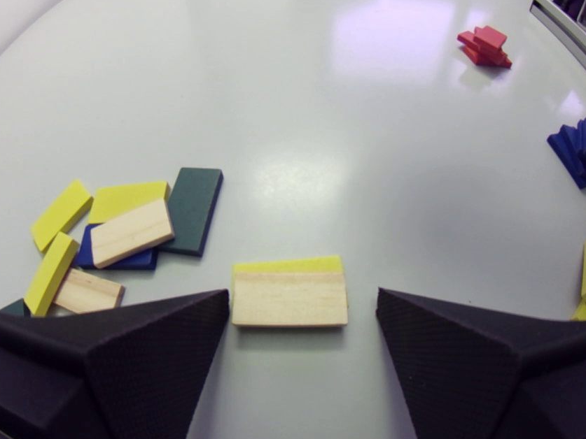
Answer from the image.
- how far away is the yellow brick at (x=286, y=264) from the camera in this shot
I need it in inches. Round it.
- 5 inches.
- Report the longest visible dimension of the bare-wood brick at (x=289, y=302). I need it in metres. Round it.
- 0.04 metres.
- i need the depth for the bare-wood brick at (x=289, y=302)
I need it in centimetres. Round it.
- 11 centimetres.
